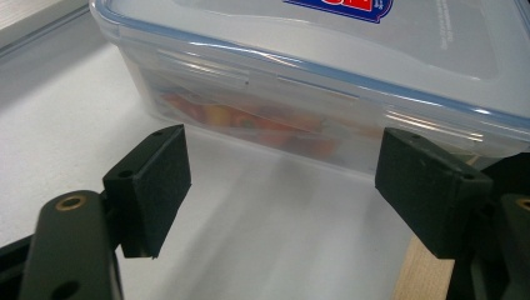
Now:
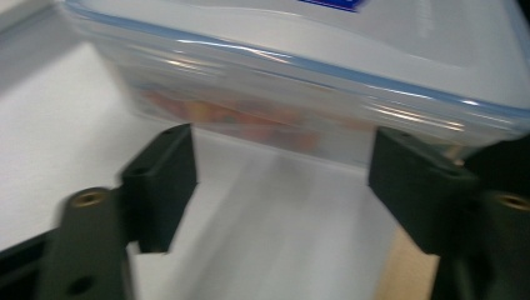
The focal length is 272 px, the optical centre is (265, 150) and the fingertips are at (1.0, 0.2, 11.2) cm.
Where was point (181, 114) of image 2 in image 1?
[200, 118]
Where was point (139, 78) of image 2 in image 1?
[165, 81]
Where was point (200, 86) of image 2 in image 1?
[226, 92]
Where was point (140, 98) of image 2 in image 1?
[161, 101]
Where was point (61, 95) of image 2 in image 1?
[87, 96]
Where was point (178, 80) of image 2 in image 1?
[202, 85]
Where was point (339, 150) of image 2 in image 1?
[356, 158]
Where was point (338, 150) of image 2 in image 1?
[355, 158]
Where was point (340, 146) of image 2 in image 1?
[356, 154]
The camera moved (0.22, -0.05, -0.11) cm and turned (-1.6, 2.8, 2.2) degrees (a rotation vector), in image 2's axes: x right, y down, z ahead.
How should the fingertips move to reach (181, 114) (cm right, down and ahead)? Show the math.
Same point in image 1: (200, 118)
Lens distortion: small
With the camera's turn undone = (200, 118) rotated by (1.6, -2.8, -2.2) degrees = (184, 113)
Disparity in x = 184 - 181 = 3 px, too small to triangulate
Estimated depth ~ 15.2 cm
Right of the camera = (x - centre x) * depth / focal length = (181 - 265) * 15.2 / 272 = -4.7 cm
Down from the camera = (y - centre y) * depth / focal length = (114 - 150) * 15.2 / 272 = -2.0 cm
From the fingertips = (right, down, depth) - fingertips = (-4.7, -2.0, 15.2) - (1.0, 0.2, 11.2) = (-5.7, -2.2, 4.0) cm
Would closing now pinch that exact spot? no
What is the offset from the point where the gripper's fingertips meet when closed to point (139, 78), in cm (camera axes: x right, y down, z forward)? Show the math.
Same point in image 1: (165, 81)
Lens distortion: small
With the camera's turn undone = (165, 81) rotated by (1.6, -2.8, -2.2) degrees = (146, 76)
Disparity in x = 146 - 139 = 7 px, too small to triangulate
Estimated depth ~ 13.0 cm
Right of the camera = (x - centre x) * depth / focal length = (139 - 265) * 13.0 / 272 = -6.0 cm
Down from the camera = (y - centre y) * depth / focal length = (78 - 150) * 13.0 / 272 = -3.4 cm
From the fingertips = (right, down, depth) - fingertips = (-6.0, -3.4, 13.0) - (1.0, 0.2, 11.2) = (-7.0, -3.6, 1.8) cm
Would closing now pinch that exact spot? no
